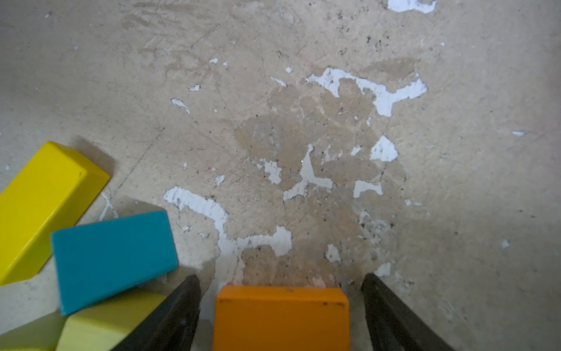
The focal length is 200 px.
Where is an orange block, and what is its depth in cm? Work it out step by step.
Location: (280, 318)
Edges: (214, 318), (349, 318)
Apparent size = 349 - 214 = 135 px
True size ≈ 5.5 cm
Depth = focal length · true size / apparent size = 200 · 5.5 / 135 = 8.1 cm
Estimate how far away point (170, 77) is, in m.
0.118
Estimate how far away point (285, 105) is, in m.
0.115
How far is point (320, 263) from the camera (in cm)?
10.0
